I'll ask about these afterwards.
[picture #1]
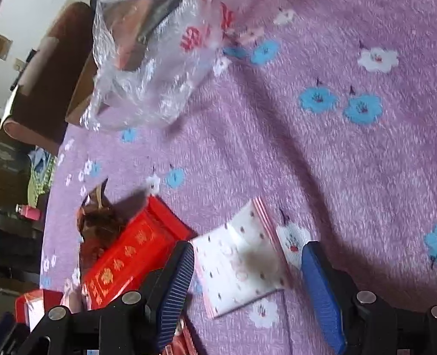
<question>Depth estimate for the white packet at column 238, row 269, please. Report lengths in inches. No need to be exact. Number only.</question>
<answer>6</answer>
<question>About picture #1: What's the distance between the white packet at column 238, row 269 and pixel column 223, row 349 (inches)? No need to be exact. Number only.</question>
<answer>2</answer>
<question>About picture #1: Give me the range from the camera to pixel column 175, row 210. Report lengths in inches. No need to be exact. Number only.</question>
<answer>8</answer>
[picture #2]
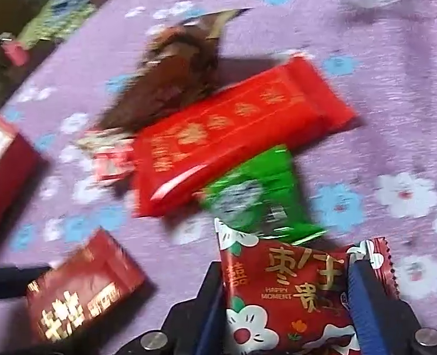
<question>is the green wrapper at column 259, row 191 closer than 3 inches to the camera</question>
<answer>No.</answer>
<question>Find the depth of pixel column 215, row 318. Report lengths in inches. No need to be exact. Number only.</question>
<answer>4</answer>
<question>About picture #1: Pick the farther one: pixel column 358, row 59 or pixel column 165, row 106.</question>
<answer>pixel column 165, row 106</answer>
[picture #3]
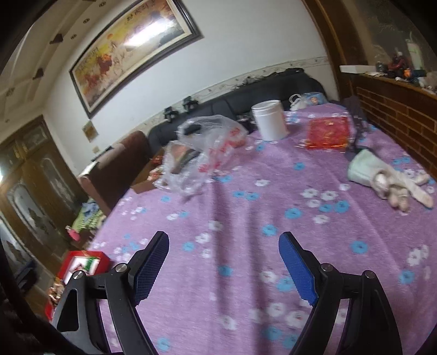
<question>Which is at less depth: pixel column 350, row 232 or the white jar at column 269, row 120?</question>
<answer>pixel column 350, row 232</answer>
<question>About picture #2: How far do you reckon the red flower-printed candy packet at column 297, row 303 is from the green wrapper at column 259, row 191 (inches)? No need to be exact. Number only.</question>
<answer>2</answer>
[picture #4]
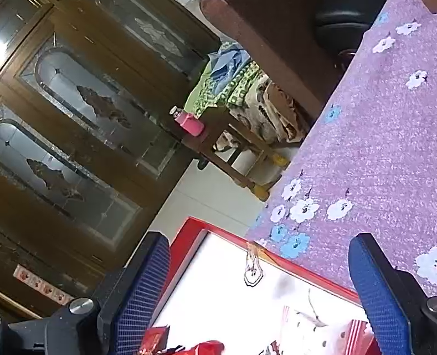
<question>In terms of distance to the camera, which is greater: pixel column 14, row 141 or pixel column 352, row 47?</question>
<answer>pixel column 14, row 141</answer>
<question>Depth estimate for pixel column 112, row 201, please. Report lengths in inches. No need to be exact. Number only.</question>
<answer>112</answer>
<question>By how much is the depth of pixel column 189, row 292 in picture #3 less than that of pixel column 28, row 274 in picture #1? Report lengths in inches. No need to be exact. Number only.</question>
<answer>79</answer>
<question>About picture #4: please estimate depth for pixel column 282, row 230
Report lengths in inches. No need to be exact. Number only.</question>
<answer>10</answer>
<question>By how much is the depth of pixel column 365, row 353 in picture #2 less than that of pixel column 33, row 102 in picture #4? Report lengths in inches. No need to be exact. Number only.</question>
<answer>96</answer>
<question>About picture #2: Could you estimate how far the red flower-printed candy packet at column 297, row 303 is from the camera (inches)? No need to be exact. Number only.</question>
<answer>4</answer>
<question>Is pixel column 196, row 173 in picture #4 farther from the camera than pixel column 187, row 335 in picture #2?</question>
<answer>Yes.</answer>
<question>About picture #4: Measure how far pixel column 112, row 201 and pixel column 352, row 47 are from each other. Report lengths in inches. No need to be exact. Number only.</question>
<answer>92</answer>
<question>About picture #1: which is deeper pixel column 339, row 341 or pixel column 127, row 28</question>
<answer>pixel column 127, row 28</answer>
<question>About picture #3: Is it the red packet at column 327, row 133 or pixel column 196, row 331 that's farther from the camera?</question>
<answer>red packet at column 327, row 133</answer>
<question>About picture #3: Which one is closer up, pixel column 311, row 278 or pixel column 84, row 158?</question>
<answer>pixel column 311, row 278</answer>
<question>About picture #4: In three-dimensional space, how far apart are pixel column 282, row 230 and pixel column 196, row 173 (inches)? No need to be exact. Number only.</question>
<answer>99</answer>
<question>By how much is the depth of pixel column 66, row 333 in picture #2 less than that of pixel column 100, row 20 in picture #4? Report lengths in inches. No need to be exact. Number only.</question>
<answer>99</answer>
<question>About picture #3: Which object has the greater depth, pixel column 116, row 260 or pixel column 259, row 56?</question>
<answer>pixel column 259, row 56</answer>
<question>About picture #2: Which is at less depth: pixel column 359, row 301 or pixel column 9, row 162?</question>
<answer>pixel column 359, row 301</answer>
